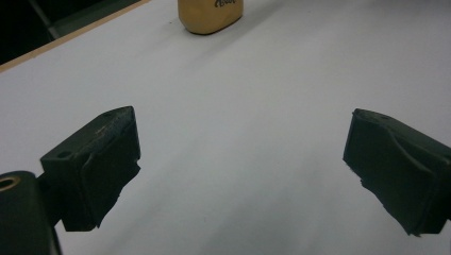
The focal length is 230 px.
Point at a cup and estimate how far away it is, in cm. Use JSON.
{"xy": [210, 16], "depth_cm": 26.7}
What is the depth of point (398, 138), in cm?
7.1
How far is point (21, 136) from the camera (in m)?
0.208
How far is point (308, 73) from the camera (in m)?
0.205
